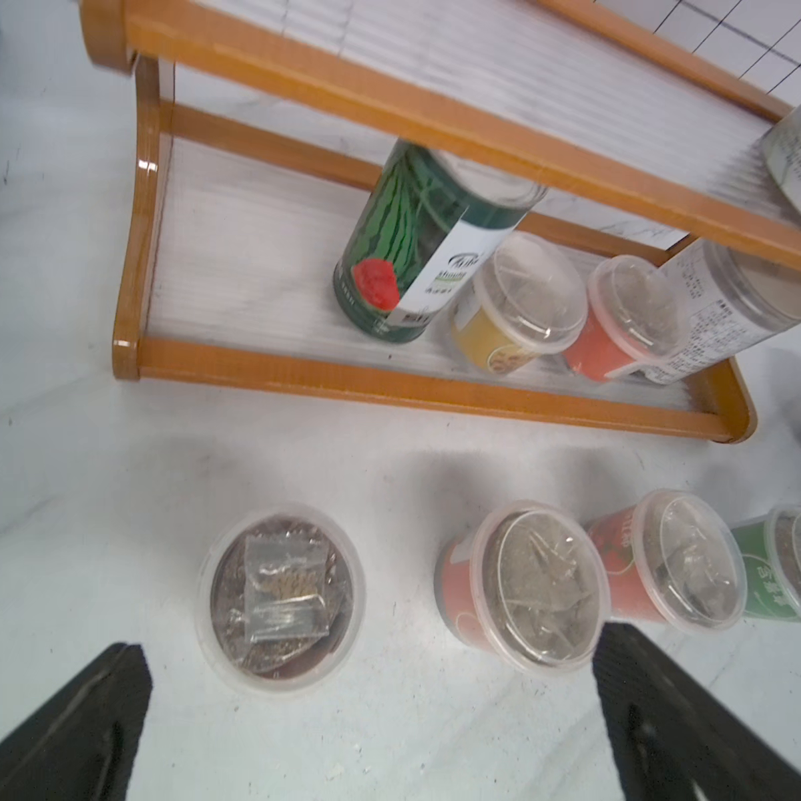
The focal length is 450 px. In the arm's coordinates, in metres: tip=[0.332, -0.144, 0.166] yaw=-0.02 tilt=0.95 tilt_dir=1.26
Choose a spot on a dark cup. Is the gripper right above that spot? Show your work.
Dark cup: at (280, 598)
Going straight down, the gripper lands at: (252, 638)
Error right in the image ≈ 0.011 m
Error up in the image ≈ 0.013 m
Image right, in the arm's axes = (cos(yaw), sin(yaw)) = (cos(-0.02), sin(-0.02)) = (1.000, -0.020)
Image up, in the arm's axes = (-sin(yaw), cos(yaw)) = (0.020, 1.000)
Move = error right × image right + error up × image up = 0.011 × (1.000, -0.020) + 0.013 × (0.020, 1.000) = (0.011, 0.013) m
Target = tip + move = (0.332, -0.144) + (0.011, 0.013) = (0.343, -0.131) m
Distance to move = √(0.011² + 0.013²) = 0.017 m
Lined up (within 0.02 m)? 0.017 < 0.02, so yes
